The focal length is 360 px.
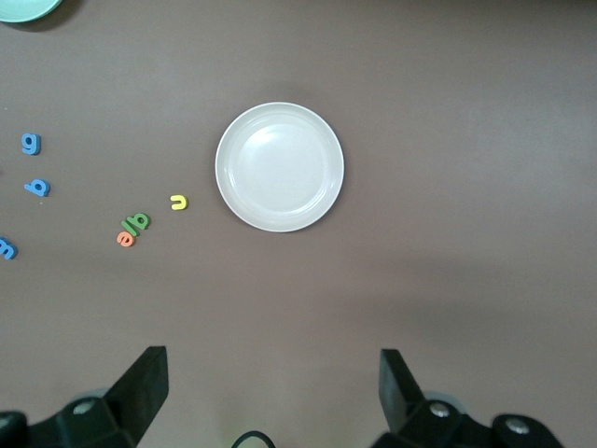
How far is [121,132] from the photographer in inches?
22.72

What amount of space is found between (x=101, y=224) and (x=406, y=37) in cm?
57.5

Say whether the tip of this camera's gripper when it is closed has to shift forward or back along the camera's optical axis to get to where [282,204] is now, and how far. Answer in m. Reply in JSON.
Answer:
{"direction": "forward", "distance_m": 0.424}

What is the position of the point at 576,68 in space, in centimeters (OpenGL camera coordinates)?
(41.9, 23.9, -54.5)

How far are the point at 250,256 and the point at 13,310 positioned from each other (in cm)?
44.1

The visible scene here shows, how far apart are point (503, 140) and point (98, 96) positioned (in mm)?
645

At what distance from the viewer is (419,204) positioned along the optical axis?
58.8 cm

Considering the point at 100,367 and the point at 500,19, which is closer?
the point at 500,19

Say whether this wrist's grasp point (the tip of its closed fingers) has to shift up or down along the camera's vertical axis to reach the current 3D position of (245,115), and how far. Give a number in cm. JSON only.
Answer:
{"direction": "up", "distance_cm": 22.6}

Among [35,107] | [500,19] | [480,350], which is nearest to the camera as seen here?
[500,19]

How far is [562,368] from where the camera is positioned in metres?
0.63

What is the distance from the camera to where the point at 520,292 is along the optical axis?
610 mm

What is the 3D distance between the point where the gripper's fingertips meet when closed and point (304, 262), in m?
0.45

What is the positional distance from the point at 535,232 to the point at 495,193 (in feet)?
0.32

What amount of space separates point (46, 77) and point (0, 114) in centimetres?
9.9

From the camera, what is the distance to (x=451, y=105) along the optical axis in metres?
0.56

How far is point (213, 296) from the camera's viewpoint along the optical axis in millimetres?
625

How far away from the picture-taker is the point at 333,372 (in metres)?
0.64

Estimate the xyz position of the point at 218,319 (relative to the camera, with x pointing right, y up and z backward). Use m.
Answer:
(-0.144, -0.165, -0.633)

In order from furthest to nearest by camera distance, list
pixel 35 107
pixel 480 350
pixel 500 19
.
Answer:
pixel 480 350, pixel 35 107, pixel 500 19

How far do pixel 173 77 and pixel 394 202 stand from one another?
0.40 metres

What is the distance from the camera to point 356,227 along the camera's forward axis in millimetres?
597

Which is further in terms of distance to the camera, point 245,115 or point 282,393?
point 282,393

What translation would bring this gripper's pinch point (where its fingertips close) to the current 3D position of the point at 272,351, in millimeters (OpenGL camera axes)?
(-39, -164, -476)

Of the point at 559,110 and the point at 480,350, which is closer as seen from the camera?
the point at 559,110

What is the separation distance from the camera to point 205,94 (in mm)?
563

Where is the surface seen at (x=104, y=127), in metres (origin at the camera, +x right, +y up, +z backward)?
(-0.317, 0.158, -0.576)
